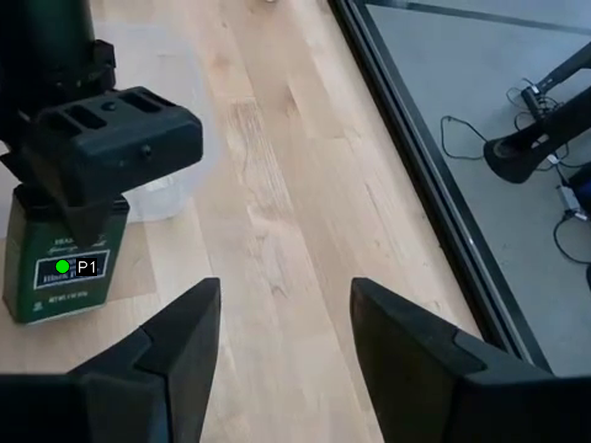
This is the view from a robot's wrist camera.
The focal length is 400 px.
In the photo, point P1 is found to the left of the gripper.
